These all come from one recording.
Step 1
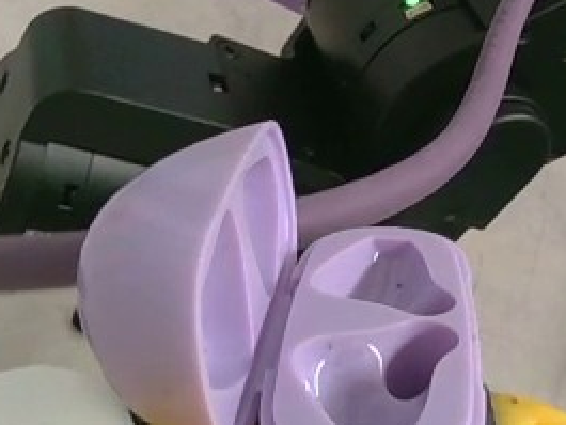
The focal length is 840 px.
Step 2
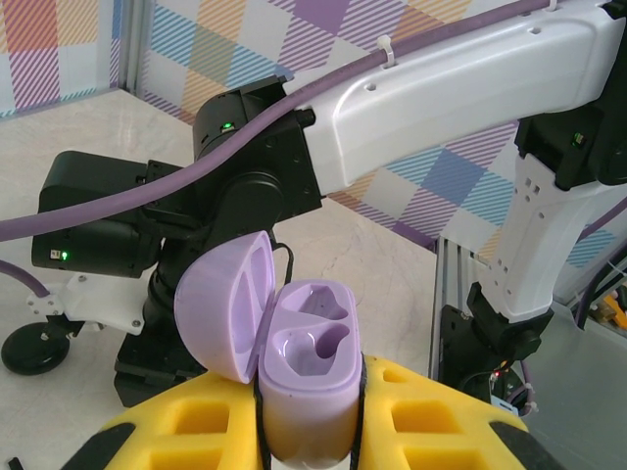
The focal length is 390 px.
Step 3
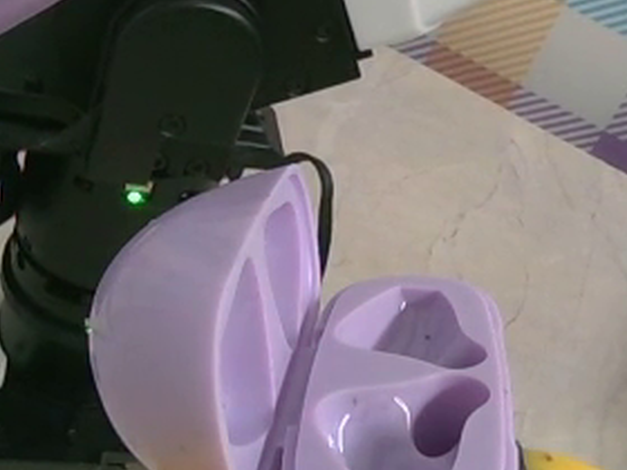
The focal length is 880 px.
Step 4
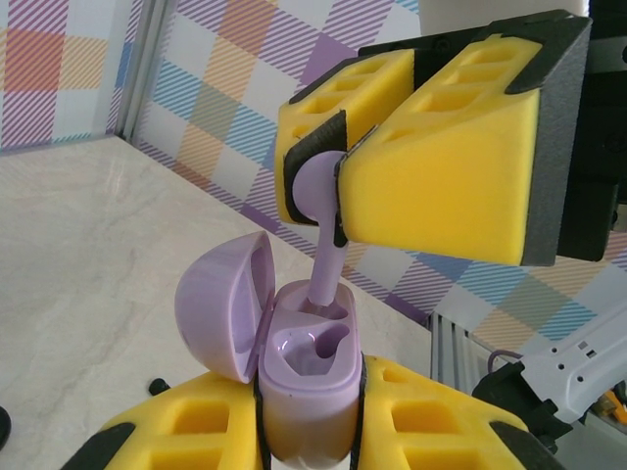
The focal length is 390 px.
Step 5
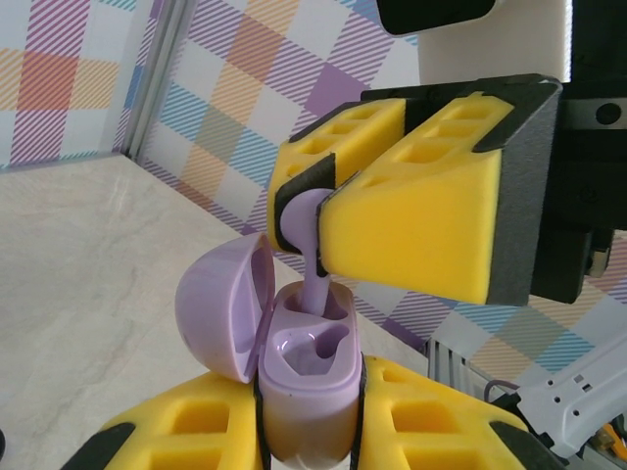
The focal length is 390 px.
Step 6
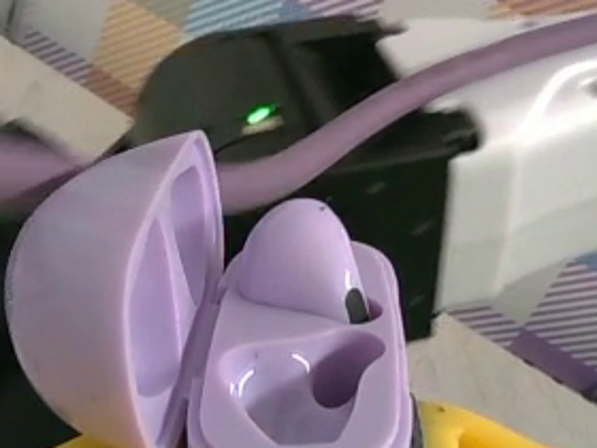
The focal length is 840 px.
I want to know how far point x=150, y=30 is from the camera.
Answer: That's 864 millimetres.
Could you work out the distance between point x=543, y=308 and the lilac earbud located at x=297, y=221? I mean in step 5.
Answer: 747 millimetres
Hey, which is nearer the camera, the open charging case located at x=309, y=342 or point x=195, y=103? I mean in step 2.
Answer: The open charging case located at x=309, y=342, by the look of it.
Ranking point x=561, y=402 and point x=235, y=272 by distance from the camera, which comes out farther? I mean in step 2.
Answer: Point x=561, y=402, by depth.
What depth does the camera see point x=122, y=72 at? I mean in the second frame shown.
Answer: About 801 millimetres.
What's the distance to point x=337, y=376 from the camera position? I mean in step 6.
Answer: The camera is 84 millimetres from point x=337, y=376.
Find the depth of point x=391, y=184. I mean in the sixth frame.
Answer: Looks like 171 millimetres.
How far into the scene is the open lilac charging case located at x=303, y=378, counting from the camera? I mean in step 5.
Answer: The camera is 68 millimetres from the open lilac charging case located at x=303, y=378.
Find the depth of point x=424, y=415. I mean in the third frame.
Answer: The camera is 81 millimetres from point x=424, y=415.
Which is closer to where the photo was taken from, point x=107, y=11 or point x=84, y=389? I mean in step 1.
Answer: Point x=84, y=389, by the look of it.
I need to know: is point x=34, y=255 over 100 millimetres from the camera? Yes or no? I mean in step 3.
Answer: Yes.
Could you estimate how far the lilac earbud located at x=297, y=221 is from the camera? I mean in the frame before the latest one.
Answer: Around 84 millimetres.
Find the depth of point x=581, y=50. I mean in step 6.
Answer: Depth: 201 millimetres.
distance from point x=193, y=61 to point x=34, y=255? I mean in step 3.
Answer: Estimated: 104 millimetres.
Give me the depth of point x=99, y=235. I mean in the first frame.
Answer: About 75 millimetres.
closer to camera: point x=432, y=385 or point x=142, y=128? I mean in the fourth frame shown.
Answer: Going with point x=432, y=385.
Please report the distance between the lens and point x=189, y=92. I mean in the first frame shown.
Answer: Around 214 millimetres.
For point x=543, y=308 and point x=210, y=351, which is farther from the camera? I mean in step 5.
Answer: That would be point x=543, y=308.
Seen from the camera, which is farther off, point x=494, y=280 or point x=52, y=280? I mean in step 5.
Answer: Point x=52, y=280 is the farther one.
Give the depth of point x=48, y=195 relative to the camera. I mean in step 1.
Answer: Somewhere near 207 millimetres.
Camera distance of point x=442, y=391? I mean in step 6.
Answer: It's about 677 millimetres away.
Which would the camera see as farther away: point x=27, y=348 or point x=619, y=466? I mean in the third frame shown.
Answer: My answer is point x=619, y=466.
